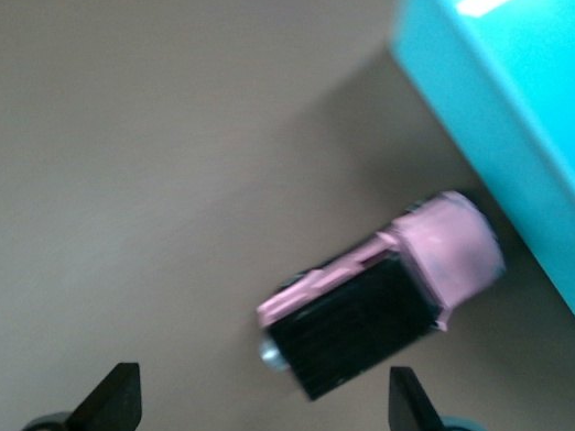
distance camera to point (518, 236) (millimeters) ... 239
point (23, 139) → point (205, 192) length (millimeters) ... 113
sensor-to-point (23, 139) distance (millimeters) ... 253
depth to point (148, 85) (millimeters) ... 247
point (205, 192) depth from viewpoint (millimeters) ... 248
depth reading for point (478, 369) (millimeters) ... 244
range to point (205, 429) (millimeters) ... 256
